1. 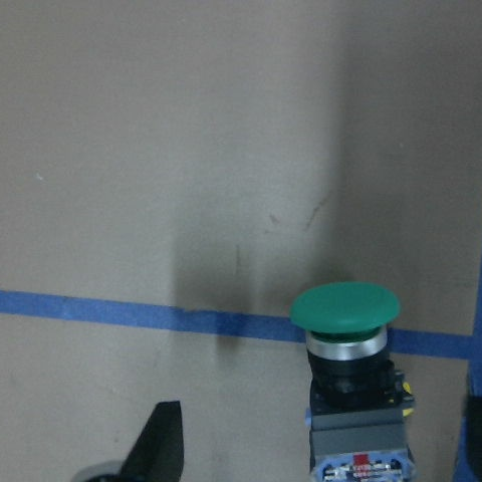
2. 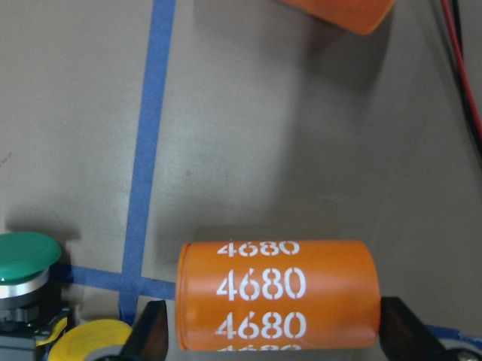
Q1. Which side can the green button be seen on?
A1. left

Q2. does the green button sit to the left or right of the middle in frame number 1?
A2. right

